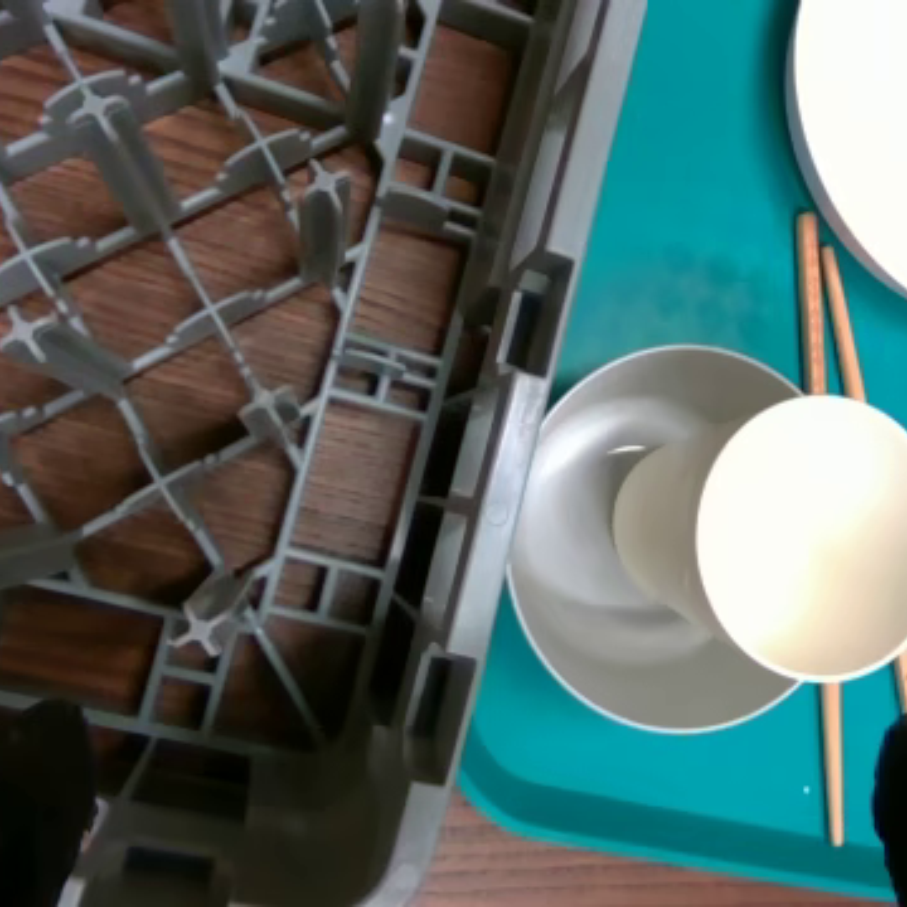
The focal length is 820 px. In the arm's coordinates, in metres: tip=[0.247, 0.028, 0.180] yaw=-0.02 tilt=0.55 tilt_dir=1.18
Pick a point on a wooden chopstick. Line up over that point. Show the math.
Wooden chopstick: at (807, 217)
Where the gripper would land: (366, 585)
Offset right in the picture: about 0.165 m
Offset up in the picture: about 0.138 m
Picture right, in the arm's axes = (cos(yaw), sin(yaw)) = (cos(-0.02), sin(-0.02)) = (1.000, -0.020)
Picture up, in the arm's axes = (-sin(yaw), cos(yaw)) = (0.020, 1.000)
Move = offset right * picture right + offset up * picture up = 0.165 * (1.000, -0.020) + 0.138 * (0.020, 1.000) = (0.168, 0.135) m
New position = tip + move = (0.247, 0.028) + (0.168, 0.135) = (0.415, 0.163) m
Length of the move = sqrt(0.168^2 + 0.135^2) = 0.216 m
Lined up before the move (within 0.02 m)? 0.216 >= 0.02, so no
